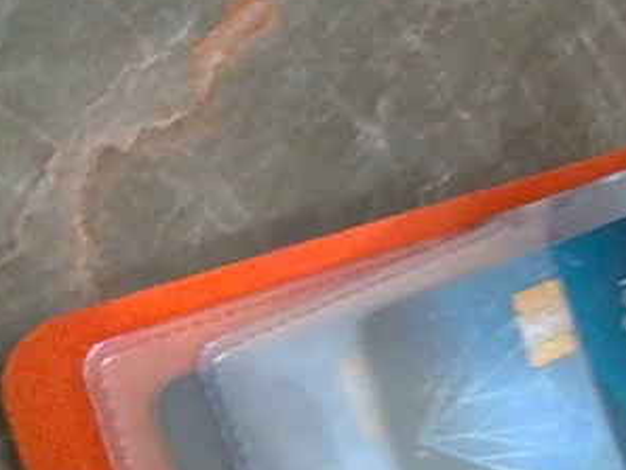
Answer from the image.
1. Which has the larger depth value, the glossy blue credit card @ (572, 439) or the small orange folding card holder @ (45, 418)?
the glossy blue credit card
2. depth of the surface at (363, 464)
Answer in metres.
0.097 m
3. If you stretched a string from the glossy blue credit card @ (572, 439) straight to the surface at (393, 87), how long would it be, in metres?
0.061 m
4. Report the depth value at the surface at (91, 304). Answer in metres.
0.096 m
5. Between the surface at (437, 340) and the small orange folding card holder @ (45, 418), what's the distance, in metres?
0.047 m
